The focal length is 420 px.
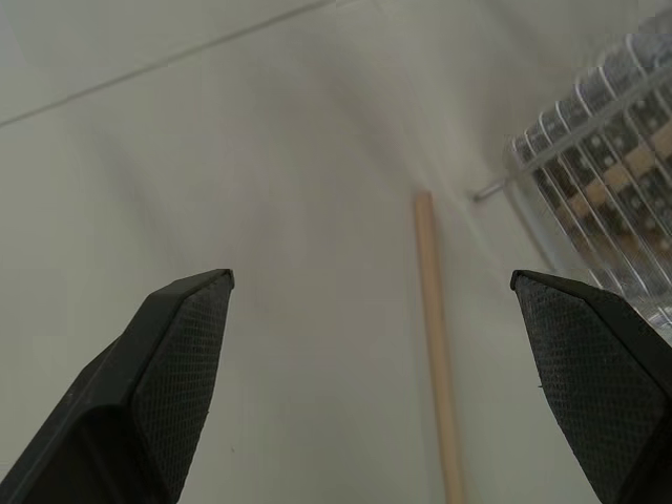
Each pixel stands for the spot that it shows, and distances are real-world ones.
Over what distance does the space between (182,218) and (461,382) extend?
0.13 m

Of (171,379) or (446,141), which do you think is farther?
(446,141)

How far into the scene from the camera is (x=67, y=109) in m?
0.19

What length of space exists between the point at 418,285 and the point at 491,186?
0.06 m

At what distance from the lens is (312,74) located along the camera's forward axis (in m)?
0.19

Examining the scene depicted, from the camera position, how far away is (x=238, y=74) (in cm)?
19.1

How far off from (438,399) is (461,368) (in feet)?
0.05

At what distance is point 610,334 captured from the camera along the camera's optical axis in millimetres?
66

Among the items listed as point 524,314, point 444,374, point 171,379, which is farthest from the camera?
point 444,374

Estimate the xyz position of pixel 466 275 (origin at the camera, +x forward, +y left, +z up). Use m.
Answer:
(0.176, -0.055, -0.009)

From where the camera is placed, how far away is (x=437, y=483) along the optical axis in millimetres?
157

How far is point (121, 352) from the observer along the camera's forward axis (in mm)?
63

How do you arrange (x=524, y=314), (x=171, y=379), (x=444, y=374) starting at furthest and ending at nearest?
(x=444, y=374) > (x=524, y=314) > (x=171, y=379)

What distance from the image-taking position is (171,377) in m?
0.07

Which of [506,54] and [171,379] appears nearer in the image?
[171,379]

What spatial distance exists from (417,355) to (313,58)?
0.14 metres

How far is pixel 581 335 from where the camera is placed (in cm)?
7.4

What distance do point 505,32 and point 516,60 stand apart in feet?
0.05

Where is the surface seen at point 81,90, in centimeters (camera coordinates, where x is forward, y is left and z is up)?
(18.8, 11.6, 7.5)

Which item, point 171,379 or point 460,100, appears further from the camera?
point 460,100

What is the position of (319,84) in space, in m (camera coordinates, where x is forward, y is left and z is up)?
(0.191, 0.007, 0.078)

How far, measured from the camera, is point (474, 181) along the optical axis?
185mm

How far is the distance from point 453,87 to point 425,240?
0.07 metres
